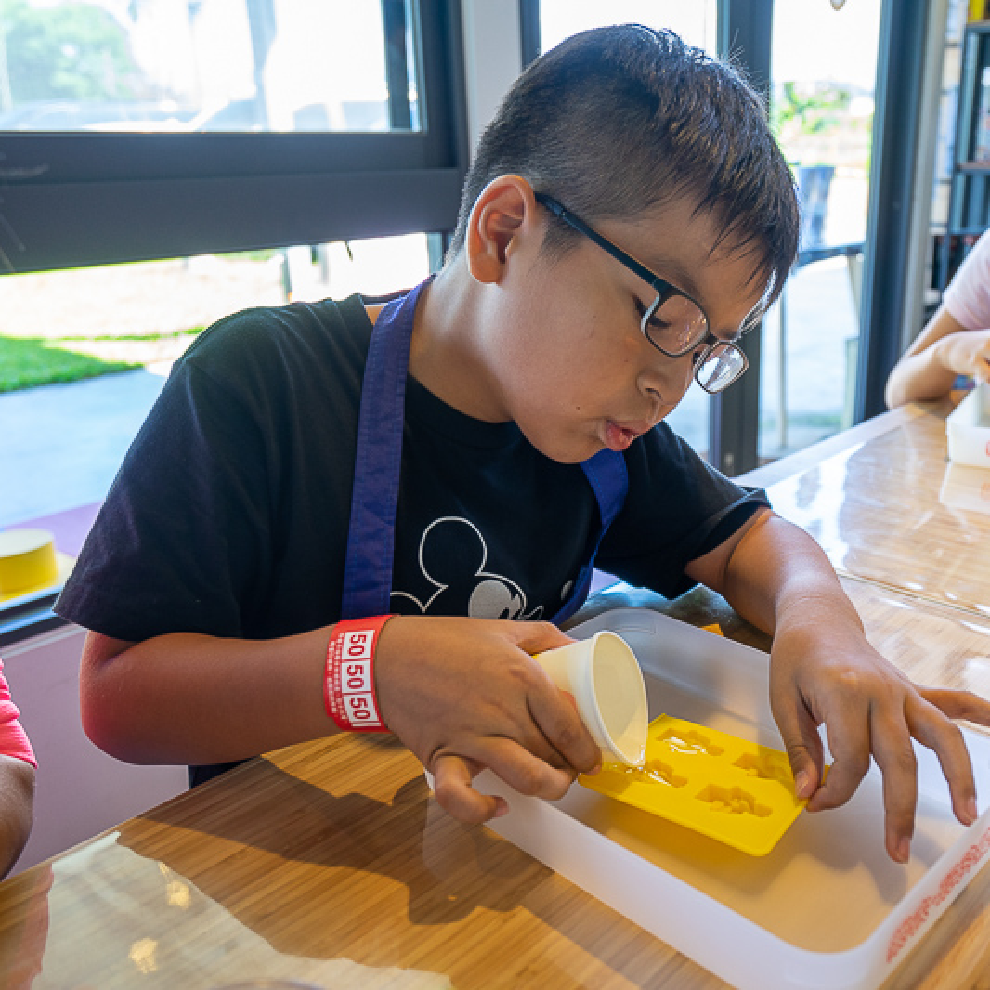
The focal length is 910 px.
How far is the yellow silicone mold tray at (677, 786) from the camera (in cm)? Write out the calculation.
Edge pixels: (604, 760), (784, 833)
Physical size ≈ 11.2 cm
Size in the image = √((784 - 604)² + (833 - 760)²) = 194 px
Depth = focal length × physical size / size in the image = 910 × 11.2 / 194 = 52.5 cm
